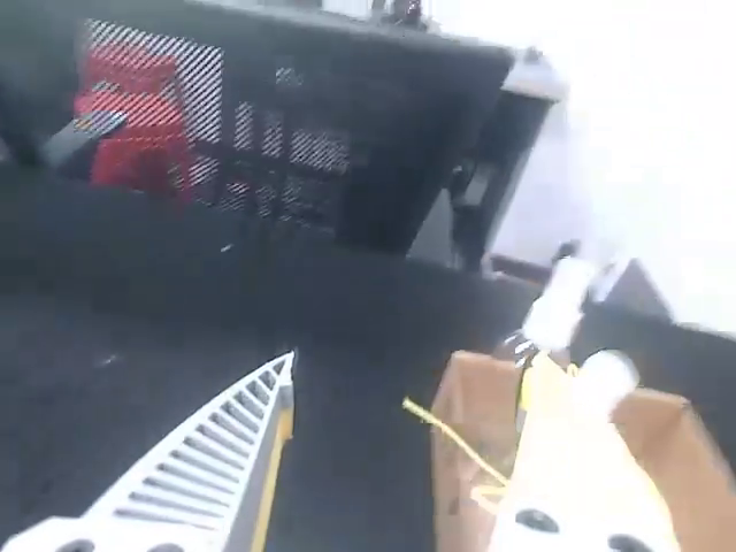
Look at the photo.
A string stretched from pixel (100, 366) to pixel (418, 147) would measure 300 millimetres.
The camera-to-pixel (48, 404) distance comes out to 302 millimetres.
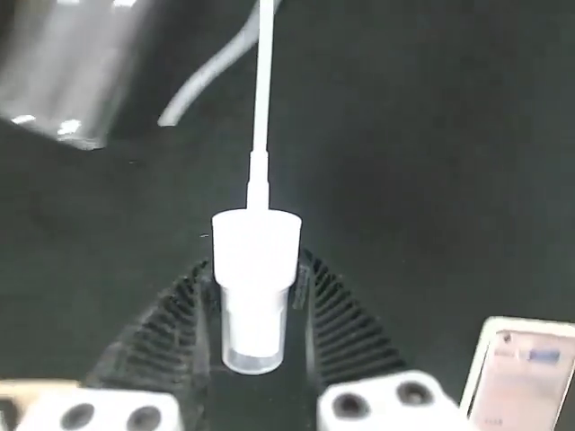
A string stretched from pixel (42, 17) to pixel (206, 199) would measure 96 millimetres.
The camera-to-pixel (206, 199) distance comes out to 198 millimetres.
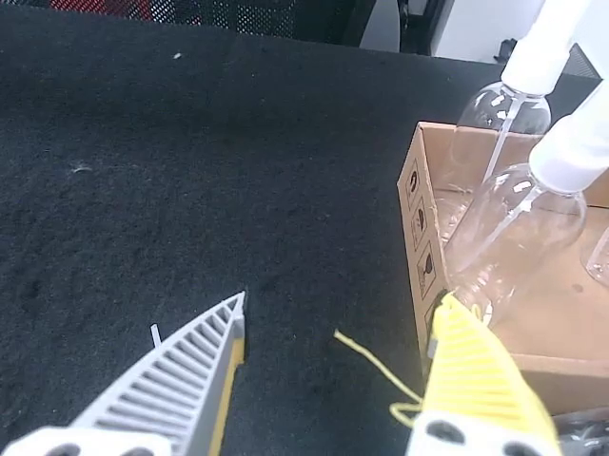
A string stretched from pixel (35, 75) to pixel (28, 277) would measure 194 millimetres.
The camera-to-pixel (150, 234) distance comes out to 254 millimetres.
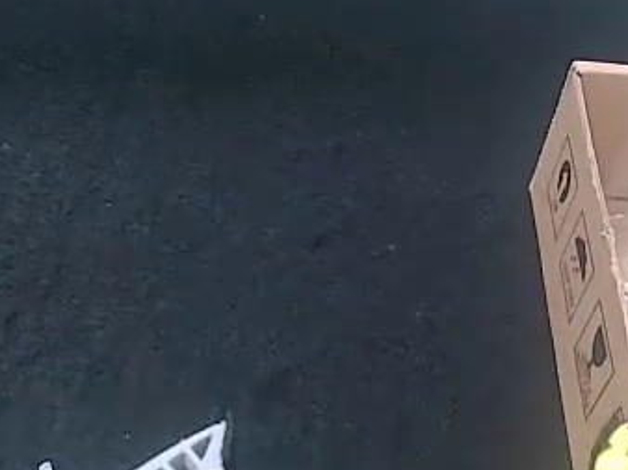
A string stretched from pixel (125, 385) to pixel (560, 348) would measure 123 millimetres.
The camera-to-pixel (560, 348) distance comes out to 240 millimetres.
